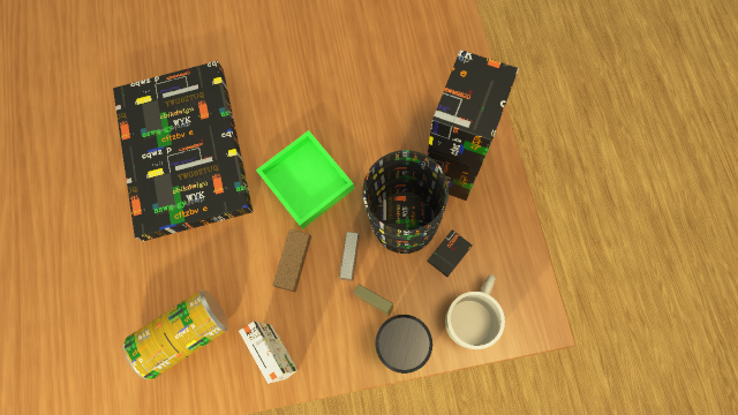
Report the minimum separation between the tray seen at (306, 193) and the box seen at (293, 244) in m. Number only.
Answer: 0.007
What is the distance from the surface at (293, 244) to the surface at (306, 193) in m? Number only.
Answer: 0.082
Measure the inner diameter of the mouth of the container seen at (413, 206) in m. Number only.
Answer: 0.094
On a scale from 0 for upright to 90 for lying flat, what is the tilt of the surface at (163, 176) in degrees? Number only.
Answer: 90
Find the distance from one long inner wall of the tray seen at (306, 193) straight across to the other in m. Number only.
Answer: 0.084
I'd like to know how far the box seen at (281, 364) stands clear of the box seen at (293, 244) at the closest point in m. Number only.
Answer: 0.051
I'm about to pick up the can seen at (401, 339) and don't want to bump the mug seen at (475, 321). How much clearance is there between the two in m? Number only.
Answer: 0.027
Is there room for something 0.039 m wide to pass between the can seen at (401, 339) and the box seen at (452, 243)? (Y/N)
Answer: Y
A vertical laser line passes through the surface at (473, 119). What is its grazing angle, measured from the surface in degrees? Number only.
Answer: 90
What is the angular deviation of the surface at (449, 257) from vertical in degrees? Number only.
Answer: 90
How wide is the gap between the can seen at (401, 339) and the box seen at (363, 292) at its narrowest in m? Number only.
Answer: 0.010
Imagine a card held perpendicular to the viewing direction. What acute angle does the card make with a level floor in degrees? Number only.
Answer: 15
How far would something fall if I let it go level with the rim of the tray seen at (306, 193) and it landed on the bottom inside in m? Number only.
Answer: 0.019
